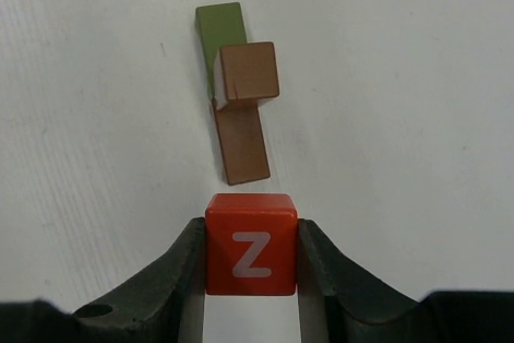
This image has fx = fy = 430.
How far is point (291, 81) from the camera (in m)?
0.316
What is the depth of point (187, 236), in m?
0.123
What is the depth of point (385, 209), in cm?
33.1
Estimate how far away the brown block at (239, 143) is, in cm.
28.3
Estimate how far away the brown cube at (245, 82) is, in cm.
22.2
